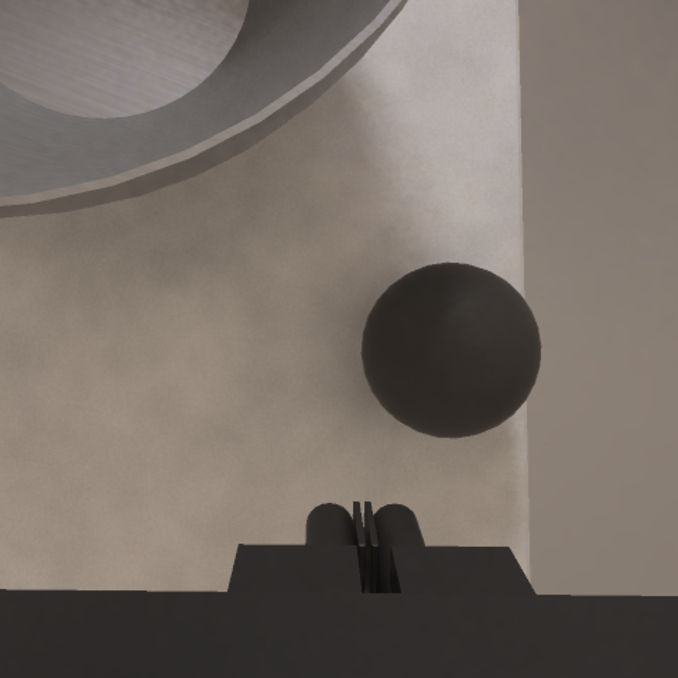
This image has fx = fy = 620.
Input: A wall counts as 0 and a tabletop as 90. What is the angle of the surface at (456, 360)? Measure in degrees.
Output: 79
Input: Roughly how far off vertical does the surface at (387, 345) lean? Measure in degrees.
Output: 35
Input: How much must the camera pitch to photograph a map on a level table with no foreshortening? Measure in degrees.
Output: 6
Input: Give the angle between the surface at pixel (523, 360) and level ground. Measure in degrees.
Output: 35
